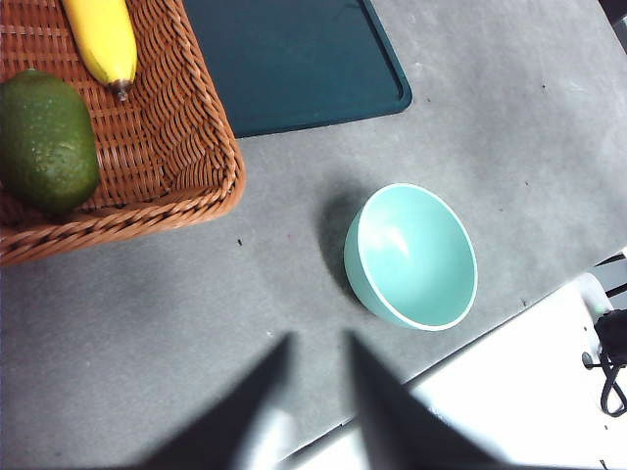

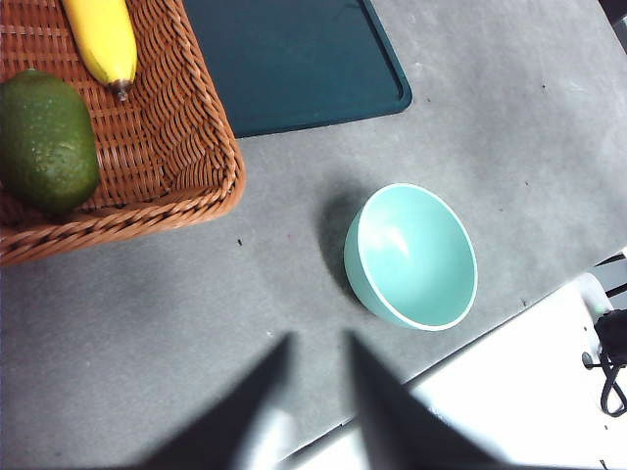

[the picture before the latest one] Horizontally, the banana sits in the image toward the left.
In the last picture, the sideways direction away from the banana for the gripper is right.
